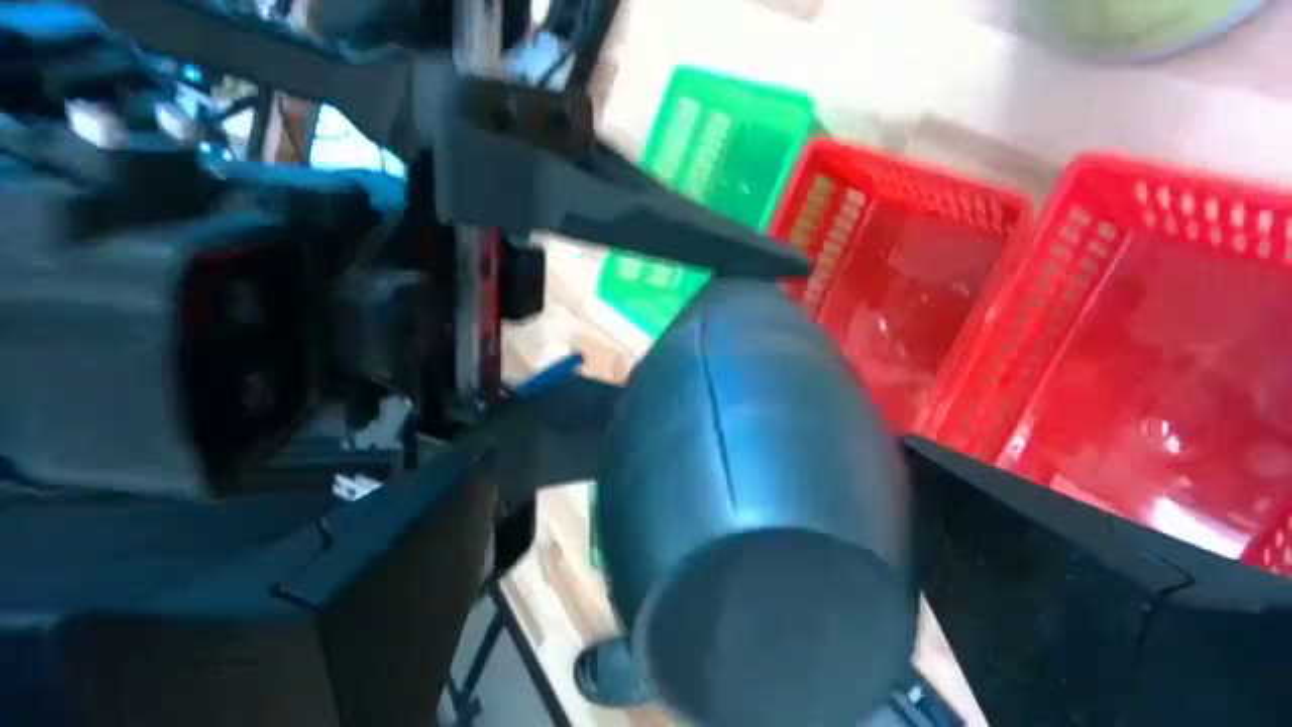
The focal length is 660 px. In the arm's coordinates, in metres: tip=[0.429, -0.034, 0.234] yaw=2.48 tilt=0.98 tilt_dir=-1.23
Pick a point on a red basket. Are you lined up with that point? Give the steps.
Red basket: at (903, 229)
Spot straight below the gripper: (1139, 446)
Gap right in the image: about -0.091 m
Gap up in the image: about 0.108 m
Image right, in the arm's axes = (cos(yaw), sin(yaw)) = (cos(2.48), sin(2.48)) = (-0.789, 0.614)
Image up, in the arm's axes = (-sin(yaw), cos(yaw)) = (-0.614, -0.789)
Move = gap right * image right + gap up * image up = -0.091 * (-0.789, 0.614) + 0.108 * (-0.614, -0.789) = (0.005, -0.141) m
Target = tip + move = (0.429, -0.034) + (0.005, -0.141) = (0.434, -0.175) m
Length of the move = sqrt(0.005^2 + (-0.141)^2) = 0.141 m
Lined up (within 0.02 m)? 0.141 >= 0.02, so no
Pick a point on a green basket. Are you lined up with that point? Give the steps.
Green basket: at (733, 130)
Spot straight below the gripper: (1139, 446)
Gap right in the image: about -0.193 m
Gap up in the image: about 0.192 m
Image right, in the arm's axes = (cos(yaw), sin(yaw)) = (cos(2.48), sin(2.48)) = (-0.789, 0.614)
Image up, in the arm's axes = (-sin(yaw), cos(yaw)) = (-0.614, -0.789)
Move = gap right * image right + gap up * image up = -0.193 * (-0.789, 0.614) + 0.192 * (-0.614, -0.789) = (0.034, -0.270) m
Target = tip + move = (0.429, -0.034) + (0.034, -0.270) = (0.463, -0.304) m
Length of the move = sqrt(0.034^2 + (-0.270)^2) = 0.272 m
Lined up (within 0.02 m)? 0.272 >= 0.02, so no
